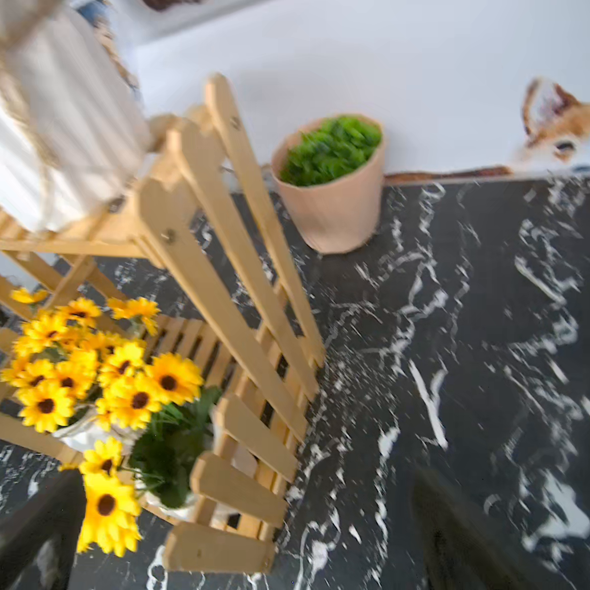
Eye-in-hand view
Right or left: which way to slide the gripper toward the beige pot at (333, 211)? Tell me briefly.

Right, that's it.

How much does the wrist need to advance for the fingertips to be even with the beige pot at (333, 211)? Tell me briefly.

The beige pot at (333, 211): 33.0cm.

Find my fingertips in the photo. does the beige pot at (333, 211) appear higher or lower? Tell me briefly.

The beige pot at (333, 211) is higher in the photo.

